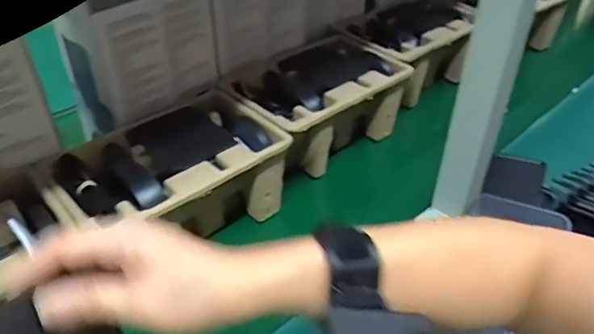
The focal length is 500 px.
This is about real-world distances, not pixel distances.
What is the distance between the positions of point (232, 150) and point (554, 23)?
744 millimetres

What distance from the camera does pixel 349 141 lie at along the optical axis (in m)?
0.692

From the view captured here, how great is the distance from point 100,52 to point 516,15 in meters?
0.411

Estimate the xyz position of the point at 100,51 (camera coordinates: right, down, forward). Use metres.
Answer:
(-0.207, -0.122, 0.530)

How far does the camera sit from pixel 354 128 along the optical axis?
27.38 inches

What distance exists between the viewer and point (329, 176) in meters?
0.683

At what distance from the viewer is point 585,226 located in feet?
1.754

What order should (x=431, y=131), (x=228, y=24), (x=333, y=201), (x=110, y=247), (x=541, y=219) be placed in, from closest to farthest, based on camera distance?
(x=110, y=247), (x=541, y=219), (x=228, y=24), (x=333, y=201), (x=431, y=131)

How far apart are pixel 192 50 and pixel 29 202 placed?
256 millimetres

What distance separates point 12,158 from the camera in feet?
1.631

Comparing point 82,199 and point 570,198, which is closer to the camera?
point 82,199

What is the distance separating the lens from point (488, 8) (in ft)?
1.484

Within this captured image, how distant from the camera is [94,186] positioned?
0.477m

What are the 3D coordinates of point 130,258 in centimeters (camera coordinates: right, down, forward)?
(-8.9, 4.9, 27.0)

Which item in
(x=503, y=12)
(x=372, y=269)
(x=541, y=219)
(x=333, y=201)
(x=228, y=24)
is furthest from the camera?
(x=333, y=201)

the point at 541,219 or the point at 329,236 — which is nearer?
the point at 329,236

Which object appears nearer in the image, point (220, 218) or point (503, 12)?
point (503, 12)

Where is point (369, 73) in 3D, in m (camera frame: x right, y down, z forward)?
(0.095, -0.123, 0.660)

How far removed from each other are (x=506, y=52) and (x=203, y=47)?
0.347m

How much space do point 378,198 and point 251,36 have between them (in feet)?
1.083

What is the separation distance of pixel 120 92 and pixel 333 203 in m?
0.312

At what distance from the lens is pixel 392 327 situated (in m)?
0.280

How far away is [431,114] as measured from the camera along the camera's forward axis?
0.823 meters
